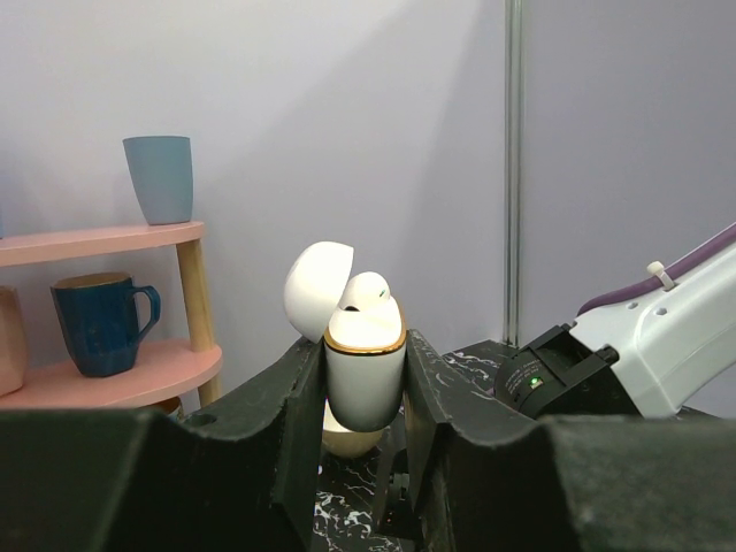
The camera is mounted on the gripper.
**Question:** Between the charging case at (365, 381) and the surface at (274, 512), what's the distance?
**Answer:** They're about 2.0 inches apart.

**Question:** Between the surface at (265, 421) and the surface at (9, 260), how much farther out is the latter?
**Answer:** About 12.5 inches further away.

**Question:** nearer the camera? the charging case at (365, 381) or the surface at (496, 220)
**Answer:** The charging case at (365, 381) is in front.

**Question:** Which one is more distant from the lens: the surface at (37, 247) or the surface at (274, 512)?
**Answer:** The more distant is the surface at (37, 247).

**Question:** Depth difference? the surface at (567, 170) vs. the surface at (695, 493).
**Answer:** Roughly 35.3 inches.

**Question:** I want to know how far the surface at (265, 421) is from the surface at (496, 220).
**Answer:** They're about 40.9 inches apart.

